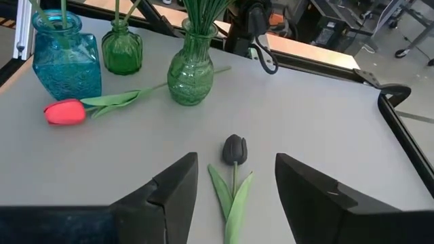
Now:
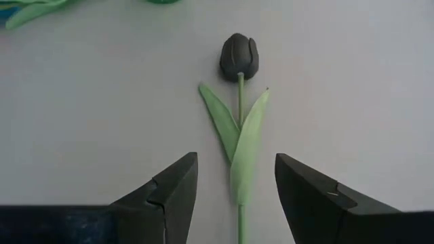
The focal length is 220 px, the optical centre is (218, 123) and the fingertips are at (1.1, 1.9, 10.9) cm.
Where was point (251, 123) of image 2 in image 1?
[240, 195]
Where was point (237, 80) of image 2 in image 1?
[233, 166]
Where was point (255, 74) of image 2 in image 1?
[244, 162]
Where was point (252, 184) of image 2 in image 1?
[239, 237]
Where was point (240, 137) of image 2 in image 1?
[233, 204]
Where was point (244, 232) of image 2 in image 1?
out of view
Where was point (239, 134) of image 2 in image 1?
[232, 202]
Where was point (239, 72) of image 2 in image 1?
[235, 161]
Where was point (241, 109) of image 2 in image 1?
[234, 185]
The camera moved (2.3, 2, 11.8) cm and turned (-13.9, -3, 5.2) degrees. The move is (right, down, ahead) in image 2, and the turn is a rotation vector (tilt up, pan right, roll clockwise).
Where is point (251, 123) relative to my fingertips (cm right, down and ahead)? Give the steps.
Same point in image 1: (240, 195)
Lens distortion: small
With the camera's turn undone = (240, 195) rotated by (13.9, 3, -5.2) degrees = (254, 137)
Disparity in y = 137 - 123 = 14 px
Pixels from centre = 137 - 123 = 14 px
Depth = (focal length * move down - pixels from centre * move ahead) / disparity = (220 * 2 - 14 * 11.8) / 14 = (440 - 165.2) / 14 = 274.8 / 14 = 19.6 cm
Right of the camera = (x - centre x) * depth / focal length = (251 - 218) * 19.6 / 220 = 2.9 cm
Down from the camera = (y - centre y) * depth / focal length = (123 - 123) * 19.6 / 220 = 0.0 cm
From the fingertips = (right, down, depth) - fingertips = (2.9, 0.0, 19.6) - (1.1, 1.9, 10.9) = (1.8, -1.9, 8.7) cm
Between the fingers? no
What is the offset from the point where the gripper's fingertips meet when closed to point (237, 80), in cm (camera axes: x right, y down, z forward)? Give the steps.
Same point in image 1: (233, 166)
Lens distortion: small
With the camera's turn undone = (233, 166) rotated by (13.9, 3, -5.2) degrees = (246, 110)
Disparity in y = 110 - 80 = 30 px
Pixels from centre = 110 - 123 = -13 px
Depth = (focal length * move down - pixels from centre * move ahead) / disparity = (220 * 2 - (-13) * 11.8) / 30 = (440 - (-153.4)) / 30 = 593.4 / 30 = 19.8 cm
Right of the camera = (x - centre x) * depth / focal length = (237 - 218) * 19.8 / 220 = 1.7 cm
Down from the camera = (y - centre y) * depth / focal length = (80 - 123) * 19.8 / 220 = -3.9 cm
From the fingertips = (right, down, depth) - fingertips = (1.7, -3.9, 19.8) - (1.1, 1.9, 10.9) = (0.6, -5.8, 8.9) cm
Between the fingers? no
